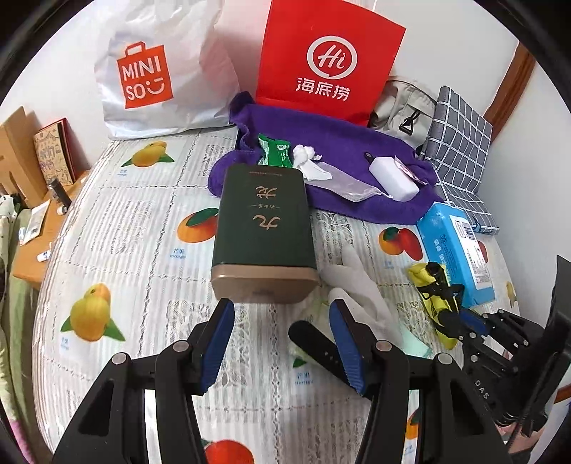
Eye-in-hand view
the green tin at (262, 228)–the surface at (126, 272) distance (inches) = 6.0
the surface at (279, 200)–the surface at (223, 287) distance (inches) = 3.4
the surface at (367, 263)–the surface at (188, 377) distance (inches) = 9.1
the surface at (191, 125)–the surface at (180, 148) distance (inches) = 1.7
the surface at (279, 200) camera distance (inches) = 7.3
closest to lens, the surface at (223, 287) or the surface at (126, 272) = surface at (223, 287)
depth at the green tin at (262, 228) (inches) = 6.6
